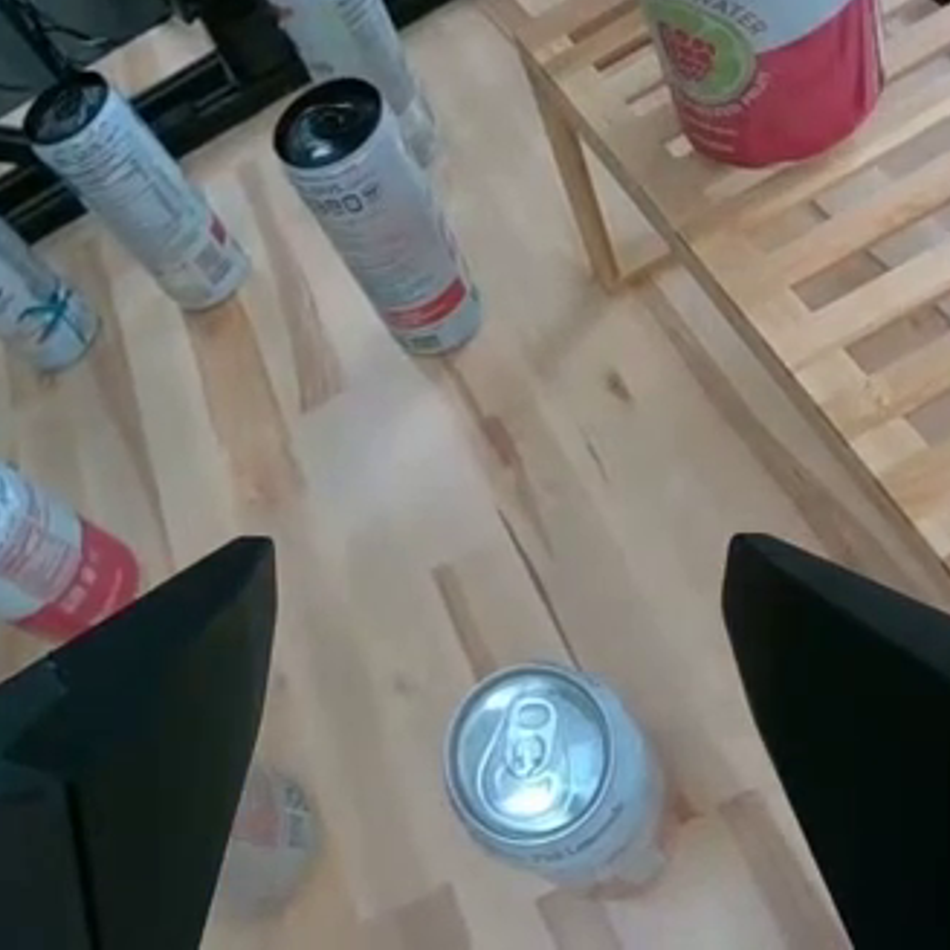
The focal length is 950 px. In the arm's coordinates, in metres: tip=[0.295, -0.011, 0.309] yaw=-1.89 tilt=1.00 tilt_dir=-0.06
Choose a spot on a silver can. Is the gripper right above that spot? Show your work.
Silver can: pixel (548, 763)
Spot straight below the gripper: (773, 909)
Offset right in the image: about -0.050 m
Offset up in the image: about 0.030 m
Image right, in the arm's axes = (cos(yaw), sin(yaw)) = (cos(-1.89), sin(-1.89)) = (-0.314, -0.949)
Image up, in the arm's axes = (-sin(yaw), cos(yaw)) = (0.949, -0.314)
Move = offset right * image right + offset up * image up = -0.050 * (-0.314, -0.949) + 0.030 * (0.949, -0.314) = (0.044, 0.038) m
Target = tip + move = (0.295, -0.011) + (0.044, 0.038) = (0.339, 0.027) m
Distance to move = sqrt(0.044^2 + 0.038^2) = 0.058 m
Lined up (within 0.02 m)? 0.058 >= 0.02, so no
